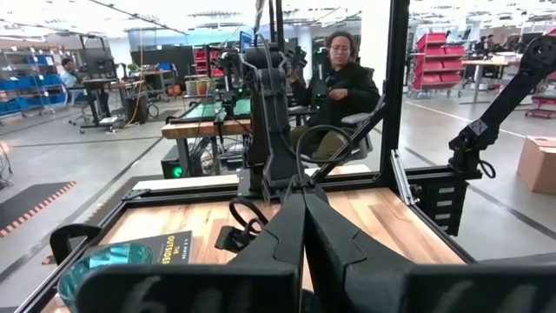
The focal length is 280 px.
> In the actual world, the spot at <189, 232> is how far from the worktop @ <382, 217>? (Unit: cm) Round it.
It comes to 43 centimetres.
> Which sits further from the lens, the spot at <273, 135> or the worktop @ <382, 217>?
The worktop @ <382, 217> is the farther one.
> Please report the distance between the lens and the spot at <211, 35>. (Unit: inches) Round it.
The depth is 189 inches.
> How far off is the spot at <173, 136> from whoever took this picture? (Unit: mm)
Estimated at 1701 millimetres.
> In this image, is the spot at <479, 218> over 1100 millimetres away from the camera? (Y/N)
Y
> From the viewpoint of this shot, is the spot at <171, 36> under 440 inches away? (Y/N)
Y
